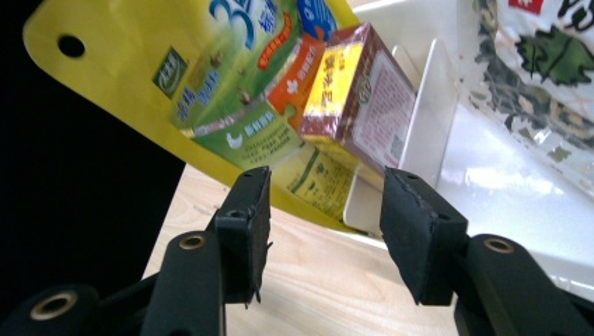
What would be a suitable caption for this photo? A robot gripper reaches towards packaged goods in a white container.
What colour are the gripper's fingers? Black
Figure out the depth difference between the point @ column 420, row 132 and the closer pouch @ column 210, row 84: Approx. 2.1 in.
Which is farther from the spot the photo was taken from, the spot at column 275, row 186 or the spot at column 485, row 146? The spot at column 485, row 146.
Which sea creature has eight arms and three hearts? An octopus
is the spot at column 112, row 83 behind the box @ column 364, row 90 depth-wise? No.
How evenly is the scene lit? The lighting is uneven, with a very dark area on the left and bright glare on the white surface at the right.
